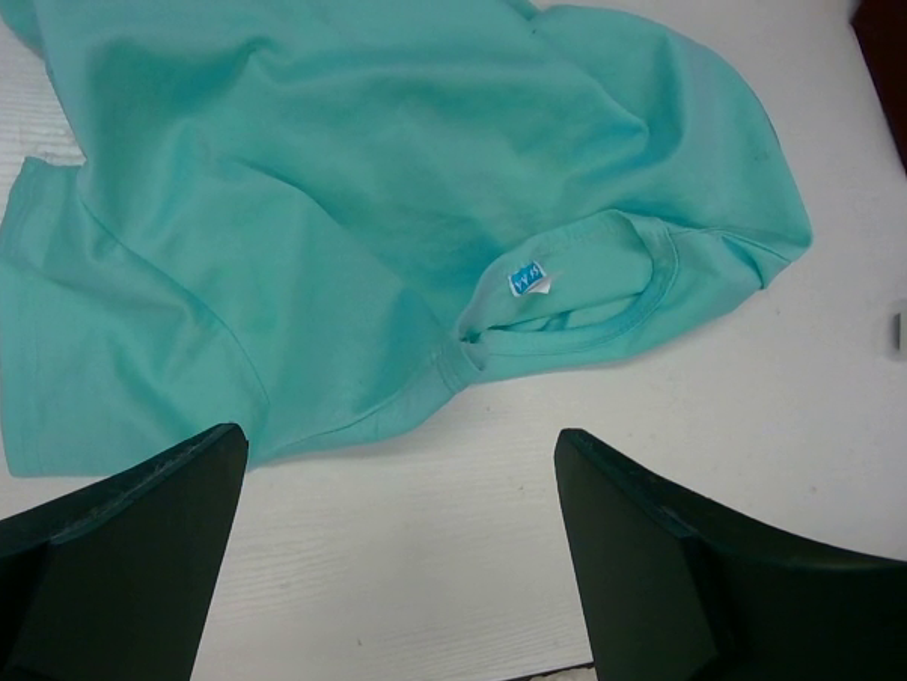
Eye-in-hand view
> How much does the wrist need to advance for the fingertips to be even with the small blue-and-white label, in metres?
Approx. 0.160 metres.
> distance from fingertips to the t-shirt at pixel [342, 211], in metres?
The gap is 0.203 metres.
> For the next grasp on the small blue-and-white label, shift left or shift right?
Right, I think.
